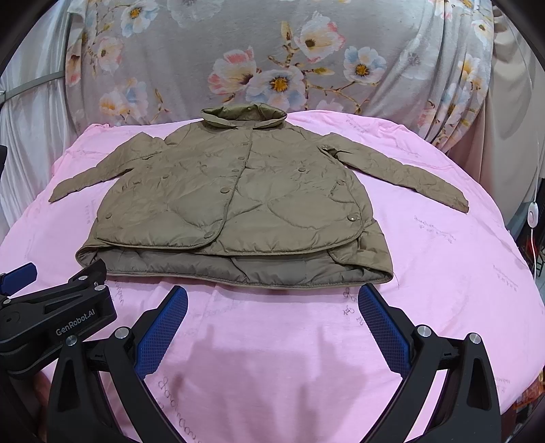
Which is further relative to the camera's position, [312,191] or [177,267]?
[312,191]

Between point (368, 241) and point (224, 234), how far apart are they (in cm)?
17.7

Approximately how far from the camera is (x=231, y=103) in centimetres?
69.0

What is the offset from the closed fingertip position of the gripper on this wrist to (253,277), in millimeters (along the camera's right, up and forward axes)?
(-21, -12, 82)

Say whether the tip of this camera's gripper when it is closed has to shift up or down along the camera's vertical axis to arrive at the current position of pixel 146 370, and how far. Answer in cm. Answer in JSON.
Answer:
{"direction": "down", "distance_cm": 1.8}

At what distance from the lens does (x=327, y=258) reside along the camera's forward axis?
241 mm

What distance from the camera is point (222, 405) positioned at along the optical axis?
13.4 centimetres

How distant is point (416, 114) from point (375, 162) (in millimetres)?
474

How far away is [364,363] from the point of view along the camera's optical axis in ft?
0.539

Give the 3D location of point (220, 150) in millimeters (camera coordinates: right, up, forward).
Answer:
(-129, 191, 472)

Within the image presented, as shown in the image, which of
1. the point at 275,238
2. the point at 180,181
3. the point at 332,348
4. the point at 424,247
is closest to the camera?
the point at 332,348

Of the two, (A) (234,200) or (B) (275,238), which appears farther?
(A) (234,200)

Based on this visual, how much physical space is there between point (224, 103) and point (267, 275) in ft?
2.400

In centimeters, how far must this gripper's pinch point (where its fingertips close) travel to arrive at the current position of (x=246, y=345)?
9.6

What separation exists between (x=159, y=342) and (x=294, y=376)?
13.9 cm

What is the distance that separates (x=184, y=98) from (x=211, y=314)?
2.573 ft

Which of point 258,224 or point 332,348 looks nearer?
point 332,348

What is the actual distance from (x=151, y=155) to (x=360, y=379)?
0.615m

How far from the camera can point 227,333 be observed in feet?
0.622

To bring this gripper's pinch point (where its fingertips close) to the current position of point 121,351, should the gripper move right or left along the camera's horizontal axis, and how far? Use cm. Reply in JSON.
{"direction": "left", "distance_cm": 5.6}

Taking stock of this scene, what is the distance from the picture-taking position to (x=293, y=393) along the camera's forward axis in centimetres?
14.6

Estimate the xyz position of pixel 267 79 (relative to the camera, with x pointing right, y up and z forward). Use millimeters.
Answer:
(-23, 535, 618)

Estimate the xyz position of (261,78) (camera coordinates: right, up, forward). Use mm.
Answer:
(-43, 538, 614)

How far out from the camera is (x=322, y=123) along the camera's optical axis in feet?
2.250

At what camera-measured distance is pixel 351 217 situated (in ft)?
0.945

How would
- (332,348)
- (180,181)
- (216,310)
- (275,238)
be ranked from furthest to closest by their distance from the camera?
(180,181) → (275,238) → (216,310) → (332,348)

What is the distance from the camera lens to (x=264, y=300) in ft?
0.726
